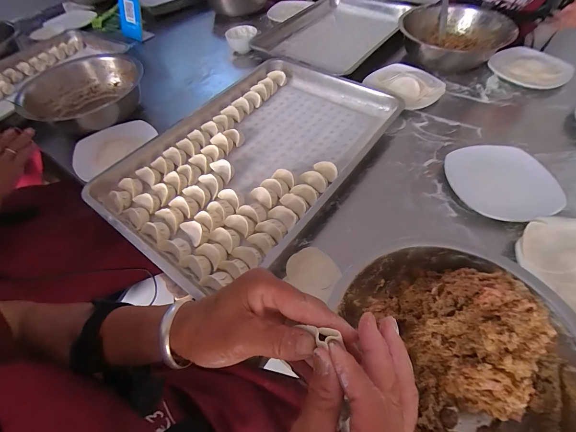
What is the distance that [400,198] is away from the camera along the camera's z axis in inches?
20.84

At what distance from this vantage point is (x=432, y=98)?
673 millimetres

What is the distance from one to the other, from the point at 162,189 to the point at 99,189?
5.16 inches

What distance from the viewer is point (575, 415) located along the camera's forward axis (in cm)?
28.5

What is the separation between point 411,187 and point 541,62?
1.865 ft

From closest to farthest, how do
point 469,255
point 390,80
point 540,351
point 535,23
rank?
1. point 540,351
2. point 469,255
3. point 390,80
4. point 535,23

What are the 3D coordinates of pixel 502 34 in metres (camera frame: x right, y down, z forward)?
(0.571, -0.483, 0.732)

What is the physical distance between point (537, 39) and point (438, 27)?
538 millimetres

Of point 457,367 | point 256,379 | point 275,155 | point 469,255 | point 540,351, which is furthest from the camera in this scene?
point 275,155

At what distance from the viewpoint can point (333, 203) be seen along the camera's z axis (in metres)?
0.523

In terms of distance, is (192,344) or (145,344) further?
(145,344)

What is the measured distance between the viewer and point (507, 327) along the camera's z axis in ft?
0.898

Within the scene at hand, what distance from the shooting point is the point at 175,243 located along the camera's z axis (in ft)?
1.523

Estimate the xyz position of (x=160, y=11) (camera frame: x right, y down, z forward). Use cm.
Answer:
(-53.8, -86.6, 116.6)

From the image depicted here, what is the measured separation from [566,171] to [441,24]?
1.898ft

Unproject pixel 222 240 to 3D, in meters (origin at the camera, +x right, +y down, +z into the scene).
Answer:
(-0.111, 0.042, 0.469)

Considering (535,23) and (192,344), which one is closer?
(192,344)

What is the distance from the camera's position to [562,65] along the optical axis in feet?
2.308

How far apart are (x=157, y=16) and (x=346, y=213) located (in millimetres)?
1272

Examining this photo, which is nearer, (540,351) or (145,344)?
(145,344)

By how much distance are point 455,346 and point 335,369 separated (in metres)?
0.219

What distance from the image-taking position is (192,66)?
0.934 m

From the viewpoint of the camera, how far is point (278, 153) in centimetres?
62.0
